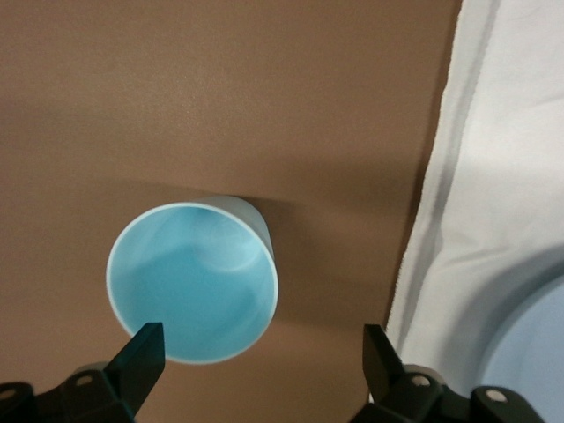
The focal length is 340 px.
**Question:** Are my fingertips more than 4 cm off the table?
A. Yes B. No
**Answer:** A.

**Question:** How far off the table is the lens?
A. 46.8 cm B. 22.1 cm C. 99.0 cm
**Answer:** B.

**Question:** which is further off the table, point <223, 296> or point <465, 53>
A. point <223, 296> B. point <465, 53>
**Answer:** A.

